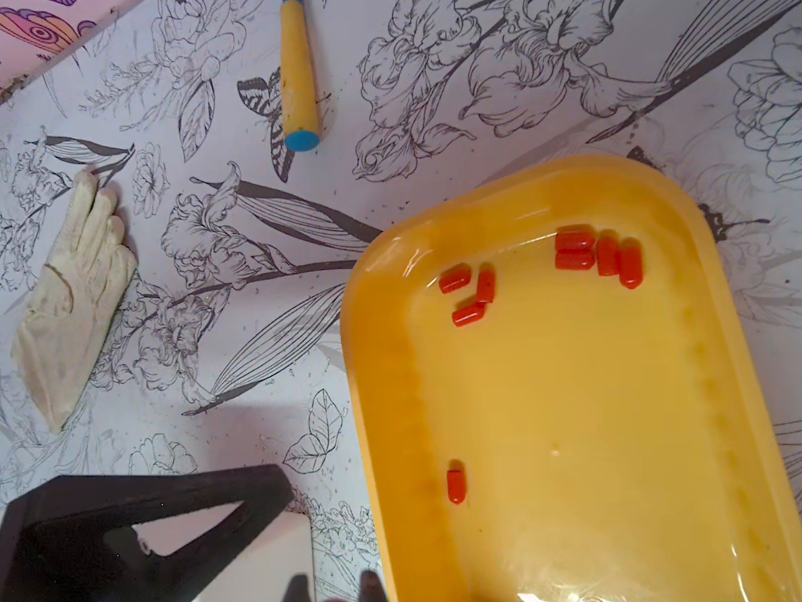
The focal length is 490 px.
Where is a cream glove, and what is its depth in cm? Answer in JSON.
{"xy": [88, 268], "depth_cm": 50.1}
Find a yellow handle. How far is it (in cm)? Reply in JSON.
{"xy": [298, 80], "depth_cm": 33.9}
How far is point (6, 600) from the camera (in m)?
0.131
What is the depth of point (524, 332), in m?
0.272
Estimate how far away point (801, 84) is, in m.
0.213
